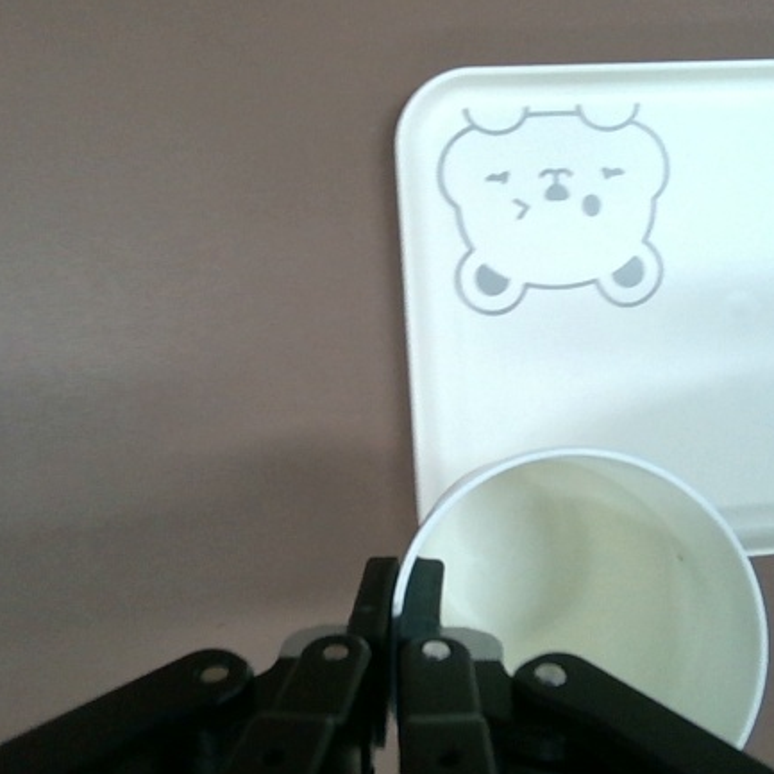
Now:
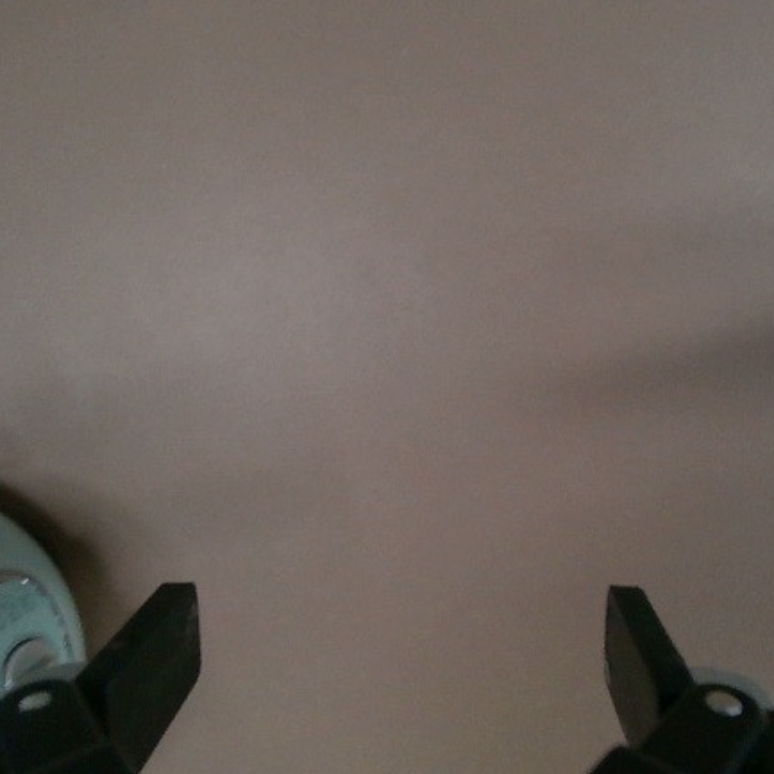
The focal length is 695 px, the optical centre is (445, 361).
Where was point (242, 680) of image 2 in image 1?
out of view
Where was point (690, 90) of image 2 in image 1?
[89, 35]
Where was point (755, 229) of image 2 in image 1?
[177, 248]
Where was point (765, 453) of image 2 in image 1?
[185, 576]
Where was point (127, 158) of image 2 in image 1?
out of view
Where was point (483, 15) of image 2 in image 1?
out of view
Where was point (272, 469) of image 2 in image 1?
out of view
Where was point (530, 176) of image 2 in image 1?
out of view
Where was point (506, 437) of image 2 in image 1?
out of view
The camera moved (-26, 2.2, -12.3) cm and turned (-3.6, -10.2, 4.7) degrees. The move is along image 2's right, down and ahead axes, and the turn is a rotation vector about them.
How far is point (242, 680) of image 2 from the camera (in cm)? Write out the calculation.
Same point in image 1: out of view, so can't triangulate
Estimated depth ≈ 50.3 cm
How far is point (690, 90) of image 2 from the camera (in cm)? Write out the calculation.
Same point in image 1: (89, 35)
Lens distortion: small
Without the rotation = (89, 35) rotated by (3.6, 10.2, -4.7) degrees = (200, 31)
Shift in x = 200 − 690 = -490 px
Pixels from centre = 200 − 445 = -245 px
Depth = (focal length × move right − pixels from centre × move ahead) ÷ shift = (695 × (-26) − (-245) × (-12.3)) ÷ (-490) = (-18070 − 3013.5) ÷ (-490) = -21083.5 ÷ (-490) = 43.0 cm
